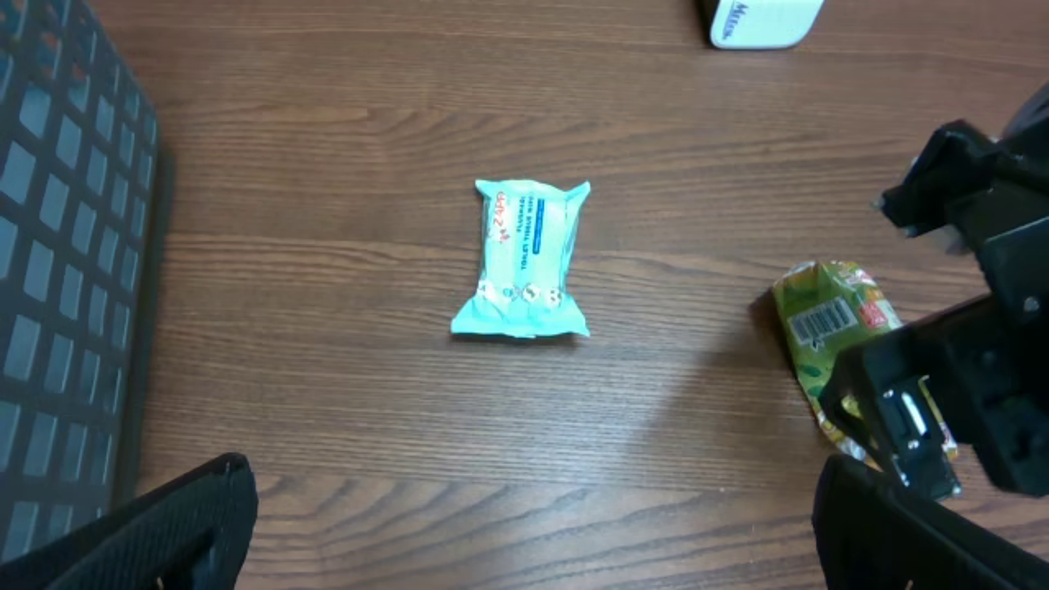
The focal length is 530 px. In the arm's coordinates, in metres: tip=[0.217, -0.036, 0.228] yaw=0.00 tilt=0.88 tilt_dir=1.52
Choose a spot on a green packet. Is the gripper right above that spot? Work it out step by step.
Green packet: at (836, 310)
Spot straight below the gripper: (498, 519)
Gap right in the picture ≈ 0.200 m
Gap up in the picture ≈ 0.117 m
Picture right, in the arm's axes = (cos(yaw), sin(yaw)) = (cos(0.00), sin(0.00)) = (1.000, 0.000)
Picture up, in the arm's axes = (-sin(yaw), cos(yaw)) = (0.000, 1.000)
Move = gap right × picture right + gap up × picture up = 0.200 × (1.000, 0.000) + 0.117 × (0.000, 1.000) = (0.200, 0.117) m
Target = tip + move = (0.217, -0.036) + (0.200, 0.117) = (0.417, 0.081) m
Length of the move = √(0.200² + 0.117²) = 0.232 m
Lined up (within 0.02 m)? 0.232 ≥ 0.02, so no
